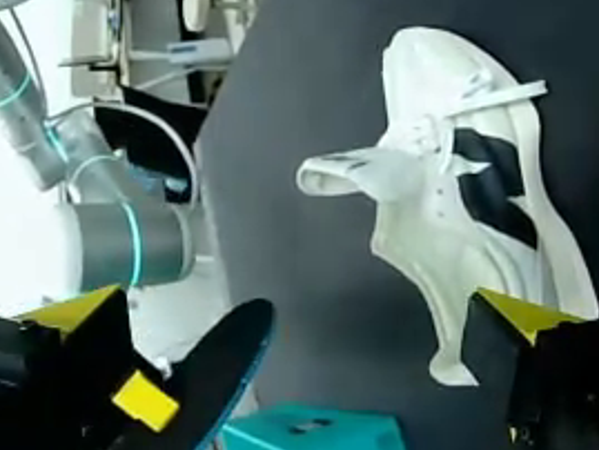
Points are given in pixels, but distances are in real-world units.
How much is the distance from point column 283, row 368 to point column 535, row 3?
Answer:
Approx. 73.5 cm.
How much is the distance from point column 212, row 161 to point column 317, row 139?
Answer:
Approx. 51.7 cm.
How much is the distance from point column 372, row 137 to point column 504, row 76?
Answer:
Approx. 20.3 cm.
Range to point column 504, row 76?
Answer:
Approx. 31.9 cm.
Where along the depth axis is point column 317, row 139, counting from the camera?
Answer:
Approx. 62.1 cm.
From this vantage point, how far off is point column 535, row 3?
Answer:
Approx. 29.0 cm.
